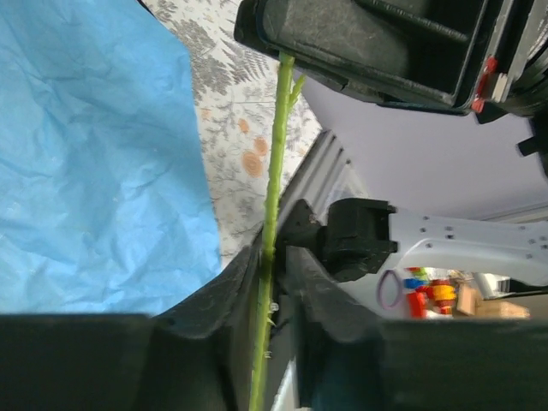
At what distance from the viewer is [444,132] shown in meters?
0.640

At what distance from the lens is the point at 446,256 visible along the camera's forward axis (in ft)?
1.295

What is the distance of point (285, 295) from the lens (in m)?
0.458

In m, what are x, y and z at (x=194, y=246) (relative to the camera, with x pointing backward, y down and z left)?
(-0.329, 0.036, 0.070)

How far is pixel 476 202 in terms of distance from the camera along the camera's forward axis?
69.7cm

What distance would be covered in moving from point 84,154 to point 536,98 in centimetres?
31.8

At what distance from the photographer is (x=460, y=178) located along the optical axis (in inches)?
26.81

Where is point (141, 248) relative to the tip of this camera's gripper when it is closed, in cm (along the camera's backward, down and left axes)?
(-16.4, 1.7, 11.3)

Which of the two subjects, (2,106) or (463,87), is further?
(2,106)

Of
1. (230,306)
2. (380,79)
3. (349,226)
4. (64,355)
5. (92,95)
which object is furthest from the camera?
(349,226)

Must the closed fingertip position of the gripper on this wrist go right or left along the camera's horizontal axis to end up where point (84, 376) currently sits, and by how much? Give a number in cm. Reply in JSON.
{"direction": "left", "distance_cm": 1.6}

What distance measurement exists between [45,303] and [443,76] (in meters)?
0.289

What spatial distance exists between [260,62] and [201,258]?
377mm

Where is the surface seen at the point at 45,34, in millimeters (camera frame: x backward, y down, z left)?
(-313, -144, 193)

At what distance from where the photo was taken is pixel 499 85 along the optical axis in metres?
0.133

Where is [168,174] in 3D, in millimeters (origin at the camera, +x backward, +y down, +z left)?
(-339, -28, 97)

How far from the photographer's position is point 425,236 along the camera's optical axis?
39.6cm

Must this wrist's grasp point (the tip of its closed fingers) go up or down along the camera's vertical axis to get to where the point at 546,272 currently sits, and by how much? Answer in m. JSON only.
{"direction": "down", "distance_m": 0.052}

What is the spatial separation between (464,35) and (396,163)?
0.603 meters

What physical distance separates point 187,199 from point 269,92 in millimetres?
308

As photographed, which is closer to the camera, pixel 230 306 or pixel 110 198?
pixel 230 306

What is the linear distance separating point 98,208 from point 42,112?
86 millimetres

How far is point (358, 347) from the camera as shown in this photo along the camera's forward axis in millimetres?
37

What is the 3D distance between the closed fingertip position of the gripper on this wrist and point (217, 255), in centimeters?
19.8

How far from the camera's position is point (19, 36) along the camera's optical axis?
295mm

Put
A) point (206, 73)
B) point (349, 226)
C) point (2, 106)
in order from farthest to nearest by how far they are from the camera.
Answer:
point (206, 73) → point (349, 226) → point (2, 106)

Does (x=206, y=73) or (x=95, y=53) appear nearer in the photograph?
(x=95, y=53)
